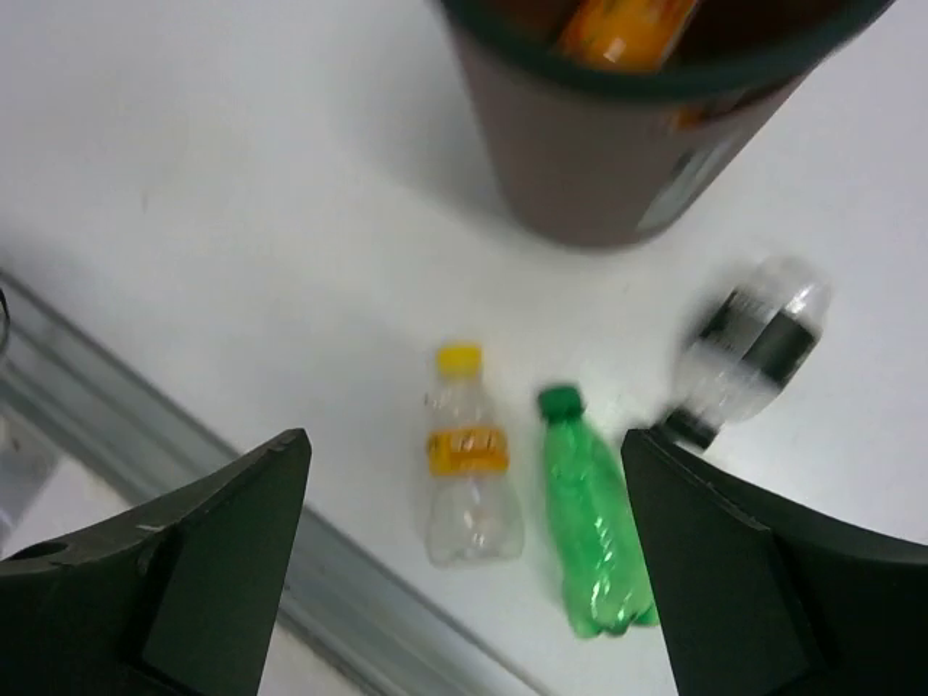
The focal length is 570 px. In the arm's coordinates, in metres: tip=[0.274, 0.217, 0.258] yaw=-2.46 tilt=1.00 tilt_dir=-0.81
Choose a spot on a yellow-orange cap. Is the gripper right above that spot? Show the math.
Yellow-orange cap: at (458, 358)
Spot straight below the gripper: (517, 438)
Offset right in the image ≈ -0.038 m
Offset up in the image ≈ 0.055 m
Image right, in the arm's axes = (cos(yaw), sin(yaw)) = (cos(-2.46), sin(-2.46)) = (-0.777, -0.630)
Image up, in the arm's axes = (-sin(yaw), cos(yaw)) = (0.630, -0.777)
Move = offset right × image right + offset up × image up = -0.038 × (-0.777, -0.630) + 0.055 × (0.630, -0.777) = (0.064, -0.019) m
Target = tip + move = (0.274, 0.217) + (0.064, -0.019) = (0.338, 0.198) m
Distance to move = √(0.064² + (-0.019)²) = 0.067 m
Lined up (within 0.02 m)? 0.067 ≥ 0.02, so no
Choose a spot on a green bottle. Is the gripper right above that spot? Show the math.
Green bottle: at (606, 586)
Spot straight below the gripper: (517, 438)
Offset right in the image ≈ 0.053 m
Offset up in the image ≈ -0.087 m
Image right, in the arm's axes = (cos(yaw), sin(yaw)) = (cos(-2.46), sin(-2.46)) = (-0.777, -0.630)
Image up, in the arm's axes = (-sin(yaw), cos(yaw)) = (0.630, -0.777)
Move = offset right × image right + offset up × image up = 0.053 × (-0.777, -0.630) + (-0.087) × (0.630, -0.777) = (-0.096, 0.034) m
Target = tip + move = (0.274, 0.217) + (-0.096, 0.034) = (0.178, 0.251) m
Distance to move = √((-0.096)² + 0.034²) = 0.102 m
Lined up (within 0.02 m)? 0.102 ≥ 0.02, so no
